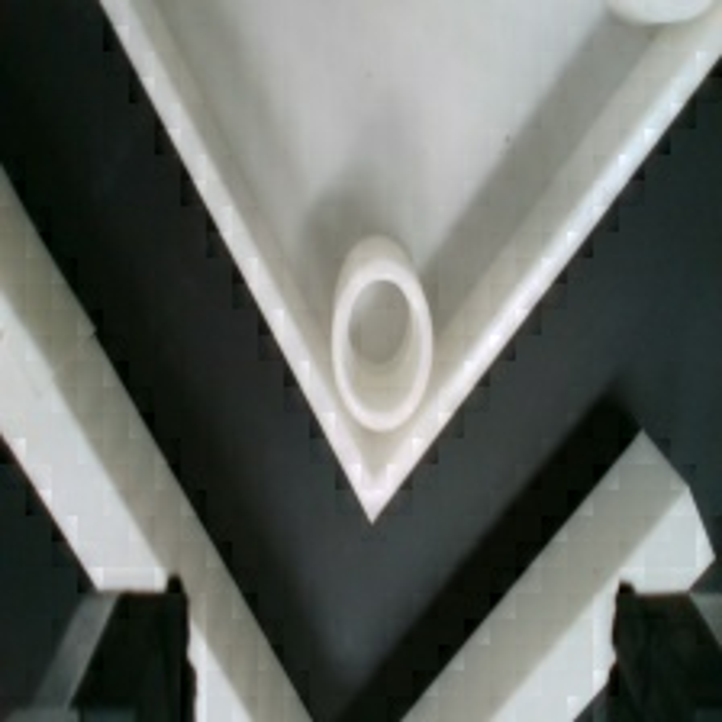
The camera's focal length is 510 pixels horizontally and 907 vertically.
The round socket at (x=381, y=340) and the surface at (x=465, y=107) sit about 5.6 centimeters from each other.
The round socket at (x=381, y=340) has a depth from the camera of 19.3 centimeters.
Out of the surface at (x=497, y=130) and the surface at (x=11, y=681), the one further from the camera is the surface at (x=11, y=681).
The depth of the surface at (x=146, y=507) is 17.7 centimeters.
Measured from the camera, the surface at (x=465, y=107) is 18.1 centimeters away.
